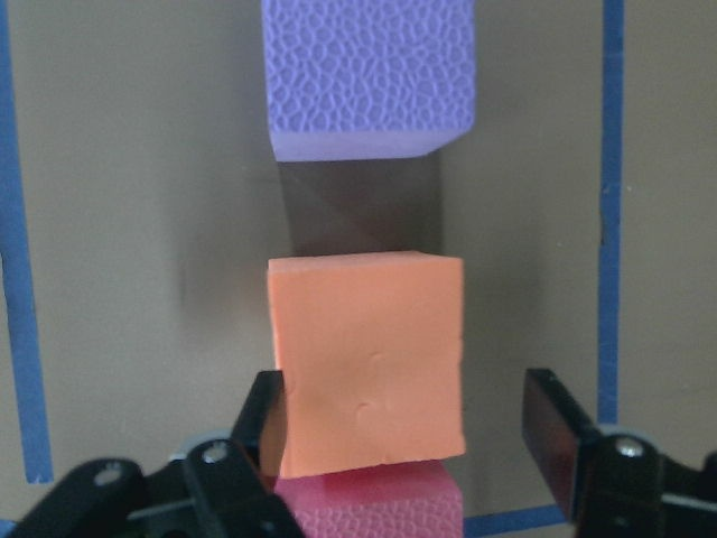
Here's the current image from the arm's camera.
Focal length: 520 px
In this image, is pixel 148,313 over 360 mm away from the camera?
Answer: Nope.
Which is nearer in depth, pixel 317,22 or pixel 589,228?
Answer: Pixel 317,22.
Report the point-to-point distance between pixel 589,228 and pixel 187,56.
Answer: 180 mm.
does the camera sit more than 300 mm from pixel 366,285
Answer: Nope.
I'm checking: pixel 34,81 further than 300 mm from the camera?
Answer: Nope.
In three-dimensional space, how far apart are pixel 34,81 and pixel 275,40?
Answer: 108 mm.
What's the depth to pixel 187,56?
Answer: 198 mm.
